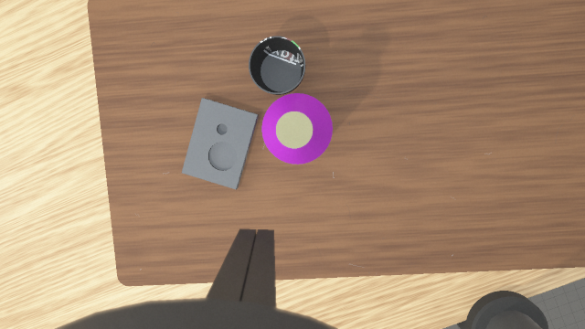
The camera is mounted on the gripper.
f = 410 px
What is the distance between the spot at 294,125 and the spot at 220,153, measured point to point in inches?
7 inches

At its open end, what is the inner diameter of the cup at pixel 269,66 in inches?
2 inches

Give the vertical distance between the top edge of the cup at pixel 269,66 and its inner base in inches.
2 inches

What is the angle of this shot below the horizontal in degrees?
83°

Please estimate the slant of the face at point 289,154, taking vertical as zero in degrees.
32°

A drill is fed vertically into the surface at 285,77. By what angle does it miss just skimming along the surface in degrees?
90°

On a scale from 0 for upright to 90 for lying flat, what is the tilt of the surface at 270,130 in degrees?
32°

